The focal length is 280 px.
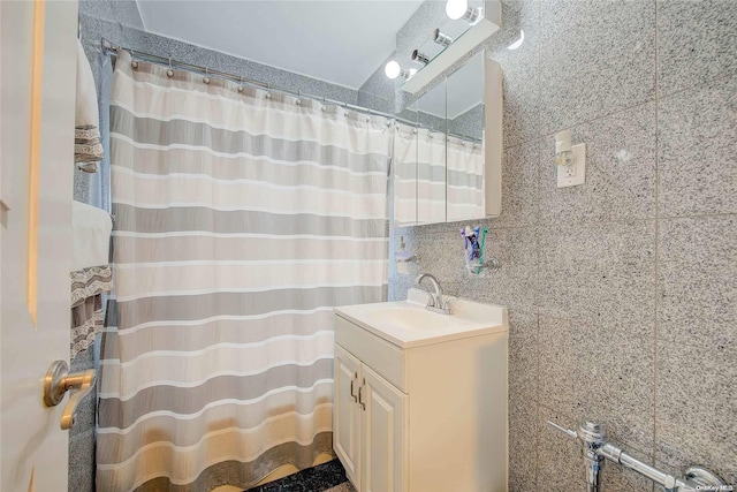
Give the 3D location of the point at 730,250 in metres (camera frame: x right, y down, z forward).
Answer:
(0.81, 0.01, 0.62)

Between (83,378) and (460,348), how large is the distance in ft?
3.20

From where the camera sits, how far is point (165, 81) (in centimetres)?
136

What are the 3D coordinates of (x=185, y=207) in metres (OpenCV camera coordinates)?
(-0.90, -0.19, 1.38)

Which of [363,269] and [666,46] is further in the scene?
[363,269]

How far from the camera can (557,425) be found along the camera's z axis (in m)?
0.89

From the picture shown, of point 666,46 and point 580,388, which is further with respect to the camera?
point 580,388

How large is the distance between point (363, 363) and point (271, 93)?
4.86ft

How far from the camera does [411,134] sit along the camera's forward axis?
163 cm

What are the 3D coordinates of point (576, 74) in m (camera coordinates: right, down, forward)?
(0.67, -0.56, 0.90)

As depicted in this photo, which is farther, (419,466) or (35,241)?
(419,466)

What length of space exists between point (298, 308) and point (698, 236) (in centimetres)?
157

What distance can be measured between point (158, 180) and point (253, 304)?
0.76 meters

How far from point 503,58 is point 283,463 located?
226 centimetres

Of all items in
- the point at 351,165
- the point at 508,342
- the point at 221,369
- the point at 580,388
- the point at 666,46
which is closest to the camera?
the point at 666,46

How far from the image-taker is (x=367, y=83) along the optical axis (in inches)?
86.0

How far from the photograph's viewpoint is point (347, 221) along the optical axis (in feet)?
5.65

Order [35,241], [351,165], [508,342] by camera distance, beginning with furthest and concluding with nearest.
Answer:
1. [351,165]
2. [508,342]
3. [35,241]

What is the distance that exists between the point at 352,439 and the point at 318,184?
1.32m

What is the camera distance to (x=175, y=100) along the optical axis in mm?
1364

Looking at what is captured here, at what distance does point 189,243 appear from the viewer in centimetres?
138

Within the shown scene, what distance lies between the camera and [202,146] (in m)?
1.41

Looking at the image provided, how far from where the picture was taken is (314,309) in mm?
1646
